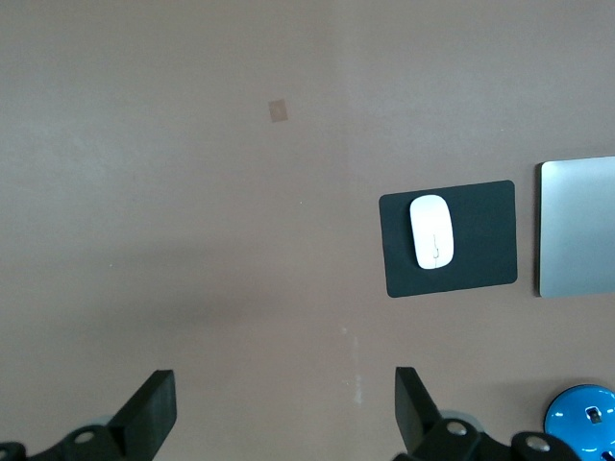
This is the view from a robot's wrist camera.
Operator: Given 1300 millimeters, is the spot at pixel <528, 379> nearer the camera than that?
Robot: Yep.
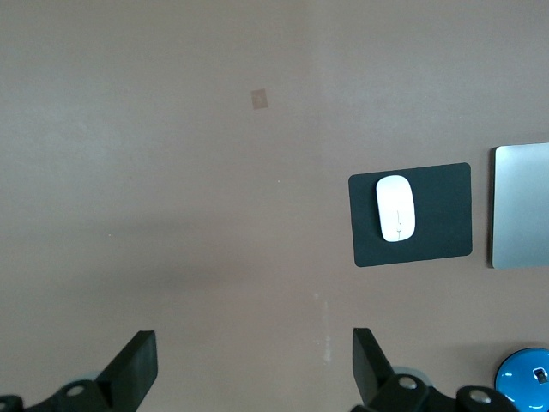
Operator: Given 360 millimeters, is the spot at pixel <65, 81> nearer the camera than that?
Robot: Nope.
